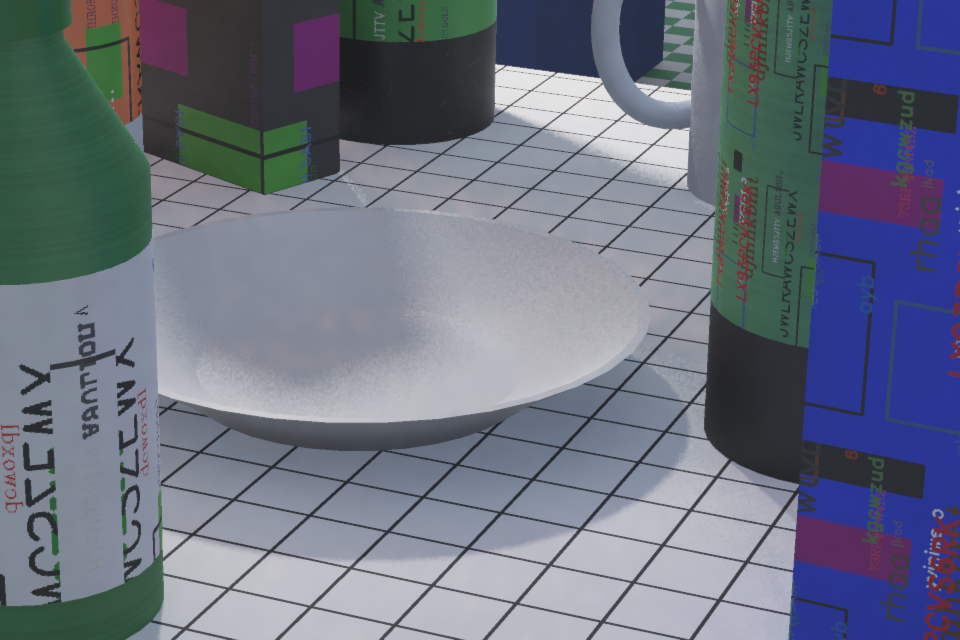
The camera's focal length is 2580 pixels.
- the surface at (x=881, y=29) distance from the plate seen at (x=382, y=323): 28.6 cm.
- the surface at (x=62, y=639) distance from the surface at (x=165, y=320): 18.7 cm.
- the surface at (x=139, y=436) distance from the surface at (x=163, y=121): 35.6 cm.
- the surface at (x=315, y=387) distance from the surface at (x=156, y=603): 13.4 cm.
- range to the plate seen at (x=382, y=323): 79.2 cm.
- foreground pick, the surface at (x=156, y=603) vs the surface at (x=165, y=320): The surface at (x=156, y=603).
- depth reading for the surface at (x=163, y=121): 94.2 cm.
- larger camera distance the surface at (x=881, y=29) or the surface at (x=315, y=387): The surface at (x=315, y=387).
